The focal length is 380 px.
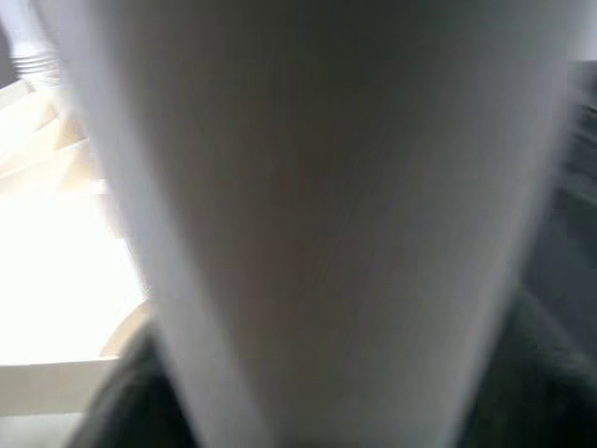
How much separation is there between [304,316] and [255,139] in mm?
28

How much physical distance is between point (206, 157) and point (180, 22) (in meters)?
0.015

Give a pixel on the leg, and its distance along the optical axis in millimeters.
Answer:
[318, 216], 50 millimeters

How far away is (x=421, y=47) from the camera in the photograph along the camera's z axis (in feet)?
0.131

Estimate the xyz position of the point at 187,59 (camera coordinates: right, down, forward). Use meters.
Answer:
(-0.013, -0.018, 0.042)

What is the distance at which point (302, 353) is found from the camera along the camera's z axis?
61 mm

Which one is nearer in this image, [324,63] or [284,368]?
[324,63]

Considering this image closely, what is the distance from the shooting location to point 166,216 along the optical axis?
50 millimetres

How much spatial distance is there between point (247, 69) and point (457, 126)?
26mm

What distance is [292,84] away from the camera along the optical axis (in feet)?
0.140

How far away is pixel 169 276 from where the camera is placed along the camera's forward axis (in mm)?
59

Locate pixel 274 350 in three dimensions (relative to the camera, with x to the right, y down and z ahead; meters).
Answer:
(-0.004, 0.021, 0.061)

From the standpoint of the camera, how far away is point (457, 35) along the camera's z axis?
0.040 metres

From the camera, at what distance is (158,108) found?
0.146 ft

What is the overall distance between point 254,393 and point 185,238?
0.105ft

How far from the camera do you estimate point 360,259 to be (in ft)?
0.174
